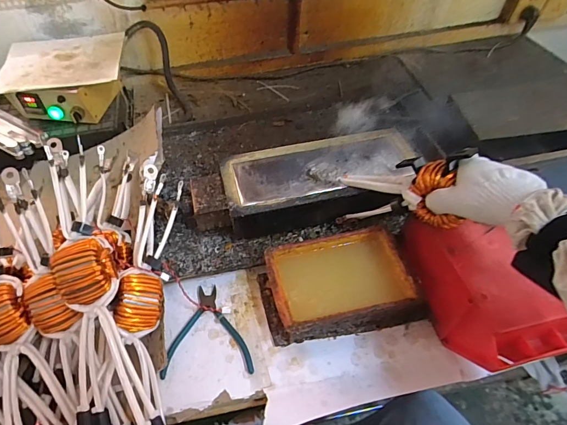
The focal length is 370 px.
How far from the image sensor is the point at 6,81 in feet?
2.410

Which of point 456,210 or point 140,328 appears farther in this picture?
point 140,328

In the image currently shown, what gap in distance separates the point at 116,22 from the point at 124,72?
127 mm

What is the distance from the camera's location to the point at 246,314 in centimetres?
57.8

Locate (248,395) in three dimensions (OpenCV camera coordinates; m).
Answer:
(-0.048, 0.249, 0.502)

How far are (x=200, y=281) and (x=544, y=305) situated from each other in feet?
1.548

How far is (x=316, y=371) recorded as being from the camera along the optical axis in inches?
20.68

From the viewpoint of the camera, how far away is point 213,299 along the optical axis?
59.0 centimetres

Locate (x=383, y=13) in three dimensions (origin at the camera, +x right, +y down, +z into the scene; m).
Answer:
(0.276, -0.553, 1.058)

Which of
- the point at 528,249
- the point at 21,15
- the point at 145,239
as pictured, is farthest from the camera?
the point at 21,15

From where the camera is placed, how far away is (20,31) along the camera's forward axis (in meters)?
0.833

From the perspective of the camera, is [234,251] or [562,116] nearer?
[234,251]

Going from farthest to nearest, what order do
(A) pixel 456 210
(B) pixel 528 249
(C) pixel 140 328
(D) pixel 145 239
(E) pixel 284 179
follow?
(E) pixel 284 179, (D) pixel 145 239, (C) pixel 140 328, (A) pixel 456 210, (B) pixel 528 249

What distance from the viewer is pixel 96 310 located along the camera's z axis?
0.459 m

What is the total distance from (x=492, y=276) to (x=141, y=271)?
0.482 m

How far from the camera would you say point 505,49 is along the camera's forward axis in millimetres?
1142

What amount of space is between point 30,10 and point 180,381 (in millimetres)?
875

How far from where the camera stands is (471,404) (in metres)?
1.320

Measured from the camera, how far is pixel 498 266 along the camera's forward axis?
0.509m

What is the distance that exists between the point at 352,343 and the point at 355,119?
412 mm

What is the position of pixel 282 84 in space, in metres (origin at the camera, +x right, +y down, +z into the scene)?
(-0.004, -0.348, 1.007)

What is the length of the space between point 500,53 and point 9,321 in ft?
4.439

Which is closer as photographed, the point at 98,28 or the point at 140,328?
the point at 140,328
